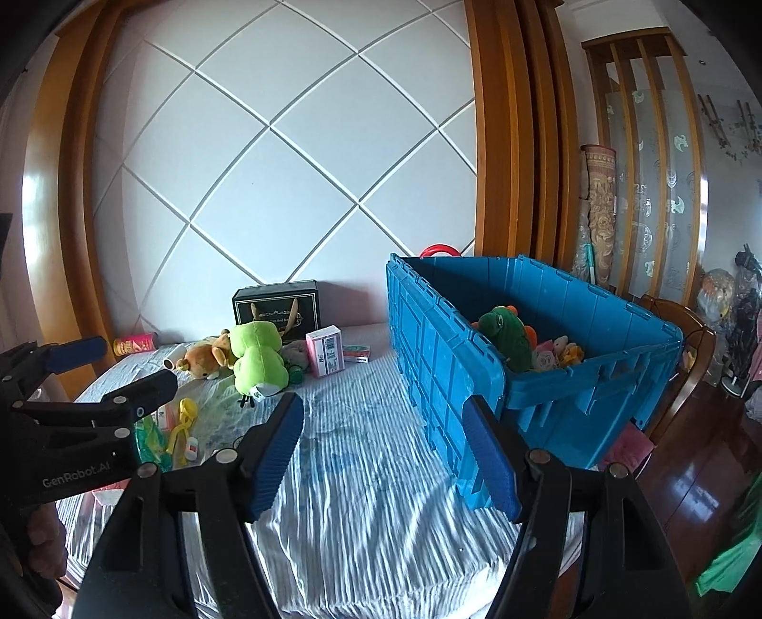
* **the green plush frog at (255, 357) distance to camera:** 66 cm
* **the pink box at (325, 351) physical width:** 9 cm
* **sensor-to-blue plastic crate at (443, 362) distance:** 36 cm
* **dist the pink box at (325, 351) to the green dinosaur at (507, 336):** 48 cm
